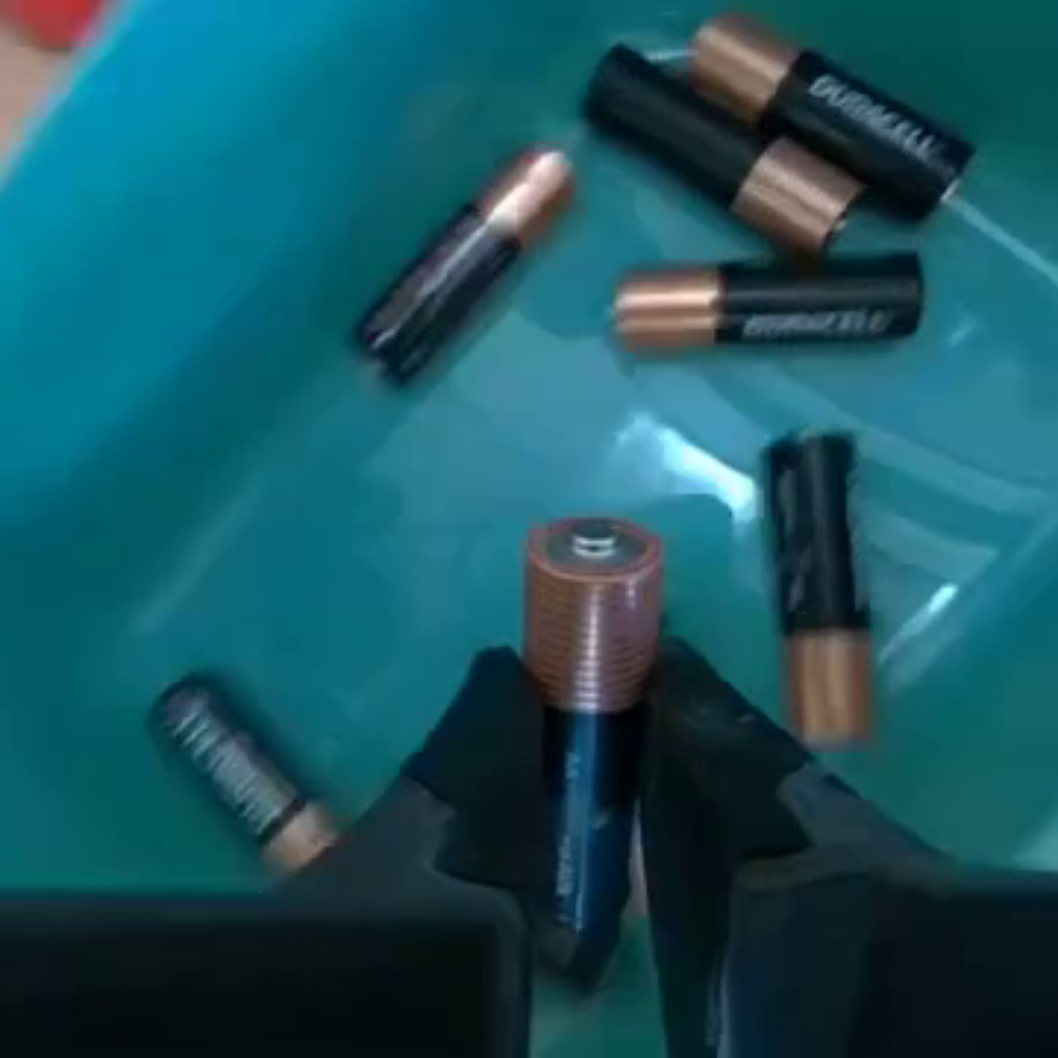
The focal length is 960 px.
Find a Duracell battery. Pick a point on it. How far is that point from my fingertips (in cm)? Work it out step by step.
Where the fingertips would meet: at (546, 698), depth ~ 10.9 cm
Duracell battery: at (789, 192), depth ~ 15.5 cm
Ahead = object depth - fingertip depth = 15.5 - 10.9 = 4.6 cm
Right of the fingertips ~ 4.4 cm
Down from the fingertips ~ -7.5 cm
Distance = sqrt(ahead**2 + right**2 + down**2) = sqrt(4.6**2 + 4.4**2 + (-7.5)**2) = 9.8 cm
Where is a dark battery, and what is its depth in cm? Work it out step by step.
Location: (495, 230)
Edge pixels: (377, 359), (561, 157)
Span in pixels = sqrt((561 - 377)**2 + (359 - 157)**2) = 273 px
True span ~ 4.7 cm
Distance from the camera = focal length * true span / span in pixels = 960 * 4.7 / 273 = 16.5 cm
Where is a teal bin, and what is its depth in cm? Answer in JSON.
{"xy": [116, 498], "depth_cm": 16.5}
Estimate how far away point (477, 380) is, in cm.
17.7
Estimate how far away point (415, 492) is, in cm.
17.9
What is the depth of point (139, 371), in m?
0.15
